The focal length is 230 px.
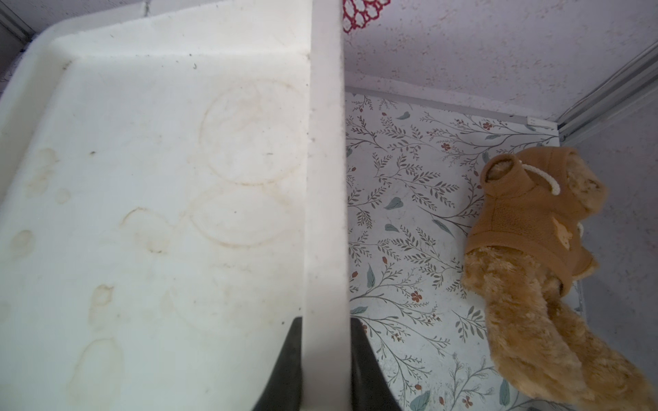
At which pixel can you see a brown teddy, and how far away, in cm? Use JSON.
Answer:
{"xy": [534, 228], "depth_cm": 27.0}

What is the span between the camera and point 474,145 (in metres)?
0.411

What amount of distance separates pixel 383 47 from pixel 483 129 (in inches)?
8.99

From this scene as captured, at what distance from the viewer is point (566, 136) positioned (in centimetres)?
43.4

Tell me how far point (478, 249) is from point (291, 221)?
287mm

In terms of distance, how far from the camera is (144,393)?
3.80 inches

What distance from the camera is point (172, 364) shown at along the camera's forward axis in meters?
0.099

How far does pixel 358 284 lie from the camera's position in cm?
34.2

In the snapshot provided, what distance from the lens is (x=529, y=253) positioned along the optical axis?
0.259m

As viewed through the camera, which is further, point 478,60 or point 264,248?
point 478,60

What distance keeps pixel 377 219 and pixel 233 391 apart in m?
0.307

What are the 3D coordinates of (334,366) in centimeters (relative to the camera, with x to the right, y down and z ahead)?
(0.2, 4.5, 6.7)

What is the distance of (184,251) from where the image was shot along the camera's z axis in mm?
112

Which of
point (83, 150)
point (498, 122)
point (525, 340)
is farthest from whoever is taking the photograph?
point (498, 122)

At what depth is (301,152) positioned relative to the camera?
0.397ft

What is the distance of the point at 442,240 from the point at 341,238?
33.5cm

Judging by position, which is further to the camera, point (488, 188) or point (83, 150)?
point (488, 188)

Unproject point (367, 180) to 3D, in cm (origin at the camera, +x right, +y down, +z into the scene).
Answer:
(7.1, -3.3, 39.4)
